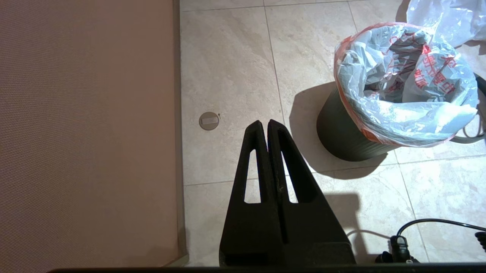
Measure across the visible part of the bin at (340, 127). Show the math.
Real span ≈ 17.6 cm
Endpoints: (321, 109), (371, 157)
Span in pixels = sqrt((371 - 321)^2 + (157 - 109)^2) = 69 px
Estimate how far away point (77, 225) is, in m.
0.262
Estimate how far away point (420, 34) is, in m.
0.497
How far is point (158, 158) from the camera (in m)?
0.498
